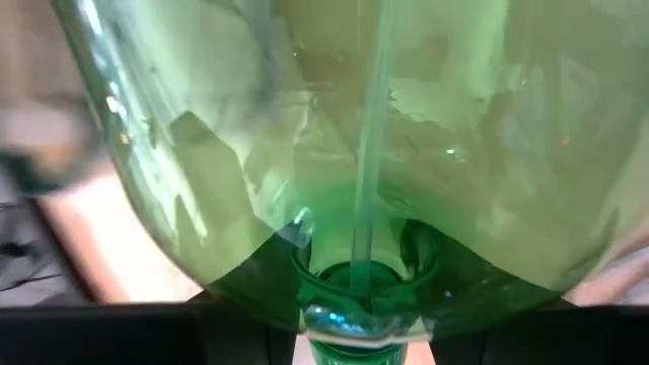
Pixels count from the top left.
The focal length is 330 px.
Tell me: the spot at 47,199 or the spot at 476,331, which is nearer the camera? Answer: The spot at 476,331
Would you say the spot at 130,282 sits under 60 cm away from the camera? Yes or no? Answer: Yes
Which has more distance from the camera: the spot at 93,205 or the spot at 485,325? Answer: The spot at 93,205
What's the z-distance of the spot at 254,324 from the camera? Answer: Approx. 5.8 cm
